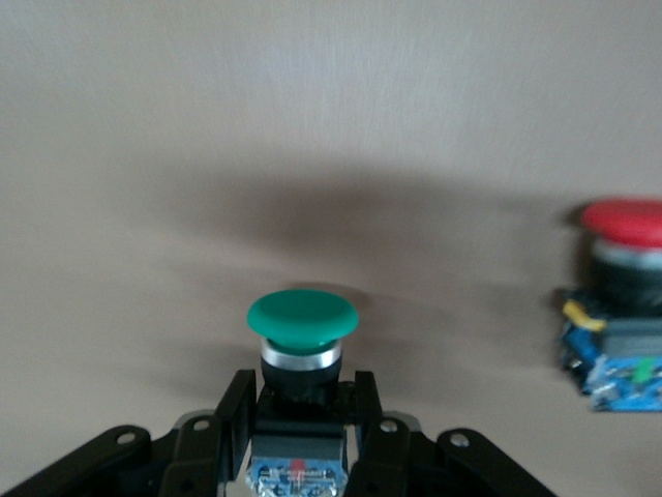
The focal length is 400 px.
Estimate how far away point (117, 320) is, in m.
0.190
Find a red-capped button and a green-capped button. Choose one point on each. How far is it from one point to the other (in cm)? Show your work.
Red-capped button: at (626, 222), depth ≈ 13.9 cm
Green-capped button: at (300, 320), depth ≈ 14.3 cm
Gap in the image plane ≈ 12.0 cm
Depth gap = 14.3 - 13.9 = 0.4 cm
Distance = √(gap in the image plane² + depth gap²) = √(12.0² + 0.4²) = 12.0 cm
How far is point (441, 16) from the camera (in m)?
0.147
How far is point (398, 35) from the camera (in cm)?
14.9
